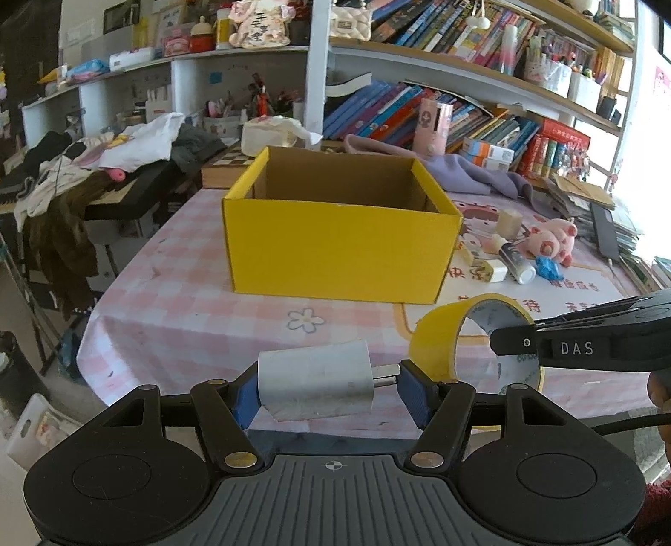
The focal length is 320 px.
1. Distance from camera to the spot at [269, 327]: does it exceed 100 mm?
yes
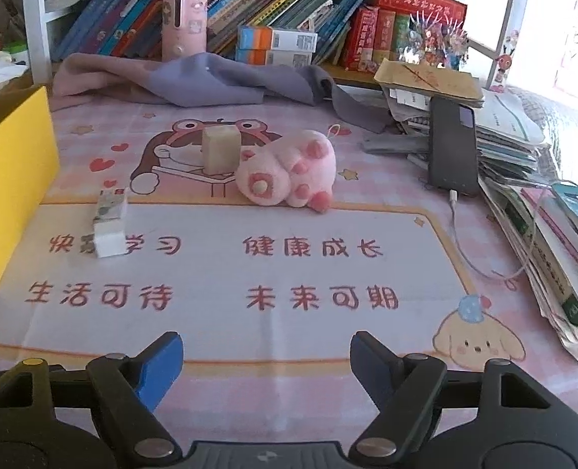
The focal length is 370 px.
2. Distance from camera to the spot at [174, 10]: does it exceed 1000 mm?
no
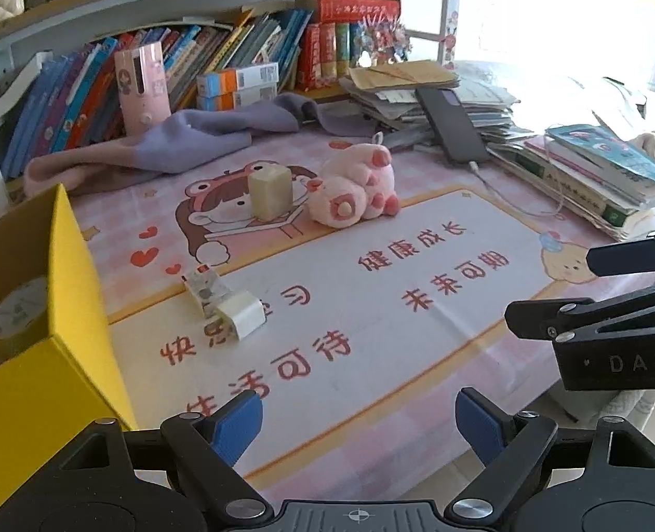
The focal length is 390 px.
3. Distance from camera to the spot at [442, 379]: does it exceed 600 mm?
no
